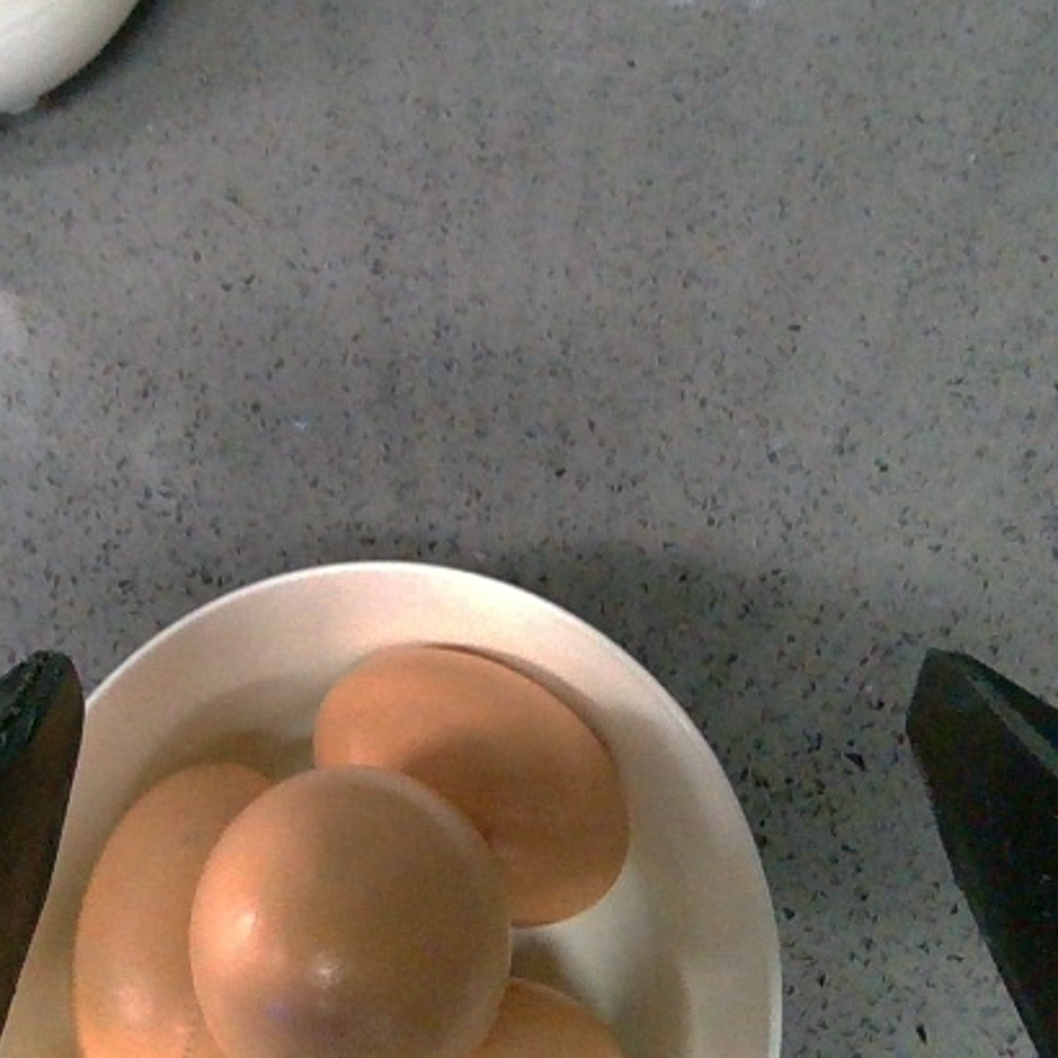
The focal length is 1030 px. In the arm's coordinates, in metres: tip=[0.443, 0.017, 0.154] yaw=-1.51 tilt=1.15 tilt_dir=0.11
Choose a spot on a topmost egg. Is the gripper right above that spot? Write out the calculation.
Topmost egg: at (344, 917)
Where the gripper would land: (485, 813)
Offset right in the image ≈ -0.017 m
Offset up in the image ≈ -0.015 m
Image right, in the arm's axes = (cos(yaw), sin(yaw)) = (cos(-1.51), sin(-1.51)) = (0.061, -0.998)
Image up, in the arm's axes = (-sin(yaw), cos(yaw)) = (0.998, 0.061)
Move = offset right × image right + offset up × image up = -0.017 × (0.061, -0.998) + (-0.015) × (0.998, 0.061) = (-0.016, 0.016) m
Goal = tip + move = (0.443, 0.017) + (-0.016, 0.016) = (0.427, 0.033) m
Length of the move = √((-0.016)² + 0.016²) = 0.023 m
Lined up (within 0.02 m)? 0.023 ≥ 0.02, so no
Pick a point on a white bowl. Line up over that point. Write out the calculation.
White bowl: at (700, 801)
Where the gripper would land: (485, 813)
Offset right in the image ≈ 0.033 m
Offset up in the image ≈ 0.008 m
Image right, in the arm's axes = (cos(yaw), sin(yaw)) = (cos(-1.51), sin(-1.51)) = (0.061, -0.998)
Image up, in the arm's axes = (-sin(yaw), cos(yaw)) = (0.998, 0.061)
Move = offset right × image right + offset up × image up = 0.033 × (0.061, -0.998) + 0.008 × (0.998, 0.061) = (0.010, -0.032) m
Goal = tip + move = (0.443, 0.017) + (0.010, -0.032) = (0.453, -0.015) m
Length of the move = √(0.010² + (-0.032)²) = 0.034 m
Lined up before moving (within 0.02 m)? 0.034 ≥ 0.02, so no
